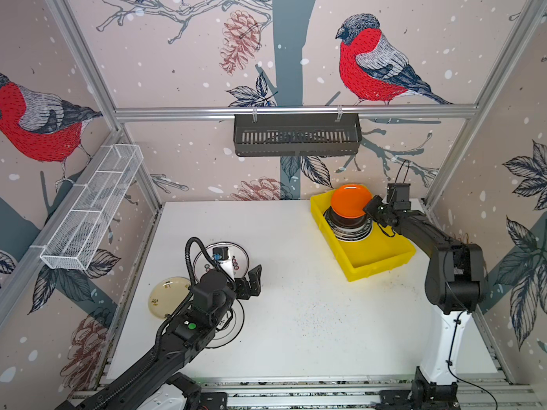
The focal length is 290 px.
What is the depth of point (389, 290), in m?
0.98
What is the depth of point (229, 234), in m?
1.15
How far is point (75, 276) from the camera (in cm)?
79.7
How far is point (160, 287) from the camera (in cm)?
97.2
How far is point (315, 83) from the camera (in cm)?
93.0
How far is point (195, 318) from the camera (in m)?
0.63
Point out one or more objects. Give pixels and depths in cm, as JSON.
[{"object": "horizontal aluminium bar", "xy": [472, 113], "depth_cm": 95.9}, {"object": "black hanging basket", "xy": [257, 134], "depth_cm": 97.2}, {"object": "white wire mesh basket", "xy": [80, 231], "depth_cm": 74.3}]
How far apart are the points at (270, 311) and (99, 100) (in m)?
0.87
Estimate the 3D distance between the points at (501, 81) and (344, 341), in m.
0.93
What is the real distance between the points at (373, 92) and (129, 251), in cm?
108.0
